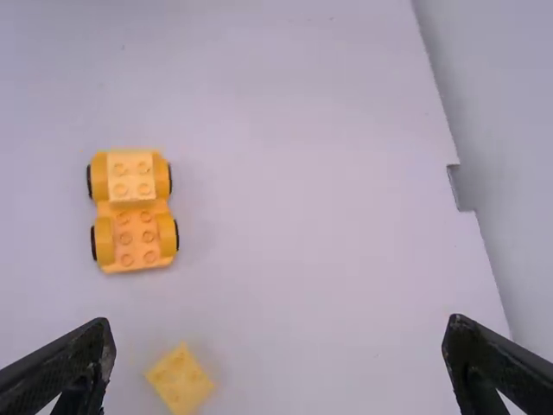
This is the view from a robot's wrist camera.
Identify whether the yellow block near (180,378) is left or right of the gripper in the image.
Hmm, left.
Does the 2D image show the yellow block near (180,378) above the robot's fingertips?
No.
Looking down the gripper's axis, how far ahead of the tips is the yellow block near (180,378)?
9.6 centimetres along the approach axis.
